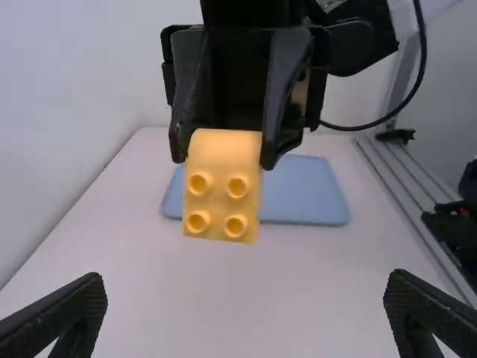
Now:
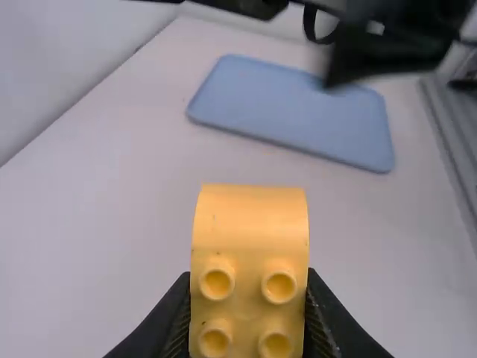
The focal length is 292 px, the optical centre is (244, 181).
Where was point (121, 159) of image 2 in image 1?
[105, 269]
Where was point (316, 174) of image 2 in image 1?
[285, 241]
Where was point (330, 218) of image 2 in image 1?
[307, 277]
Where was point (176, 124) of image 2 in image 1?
[151, 225]
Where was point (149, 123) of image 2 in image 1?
[126, 230]
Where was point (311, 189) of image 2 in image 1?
[284, 254]
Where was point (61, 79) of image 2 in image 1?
[39, 209]
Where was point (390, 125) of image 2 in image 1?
[338, 182]
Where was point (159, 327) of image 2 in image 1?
on the gripper
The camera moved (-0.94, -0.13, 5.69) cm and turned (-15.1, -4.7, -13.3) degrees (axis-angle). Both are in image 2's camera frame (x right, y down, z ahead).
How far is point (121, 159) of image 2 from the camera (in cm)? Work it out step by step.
Match in image 1: (105, 269)
Lens distortion: small
Without the rotation = (105, 269) rotated by (15.1, 4.7, 13.3) degrees = (130, 159)
Shift in x = 130 - 121 = 9 px, too small to triangulate
Estimated depth ≈ 42.7 cm
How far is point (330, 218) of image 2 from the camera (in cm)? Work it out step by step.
Match in image 1: (307, 277)
Lens distortion: small
Without the rotation = (307, 277) rotated by (15.1, 4.7, 13.3) degrees = (314, 212)
Shift in x = 314 - 330 = -16 px
Pixels from centre = 314 - 244 = 70 px
Depth = (focal length · move right - pixels from centre · move ahead) / shift = (292 · (-0.94) - 70 · 5.69) / (-16) = (-274.48 - 398.3) / (-16) = -672.78 / (-16) = 42.0 cm
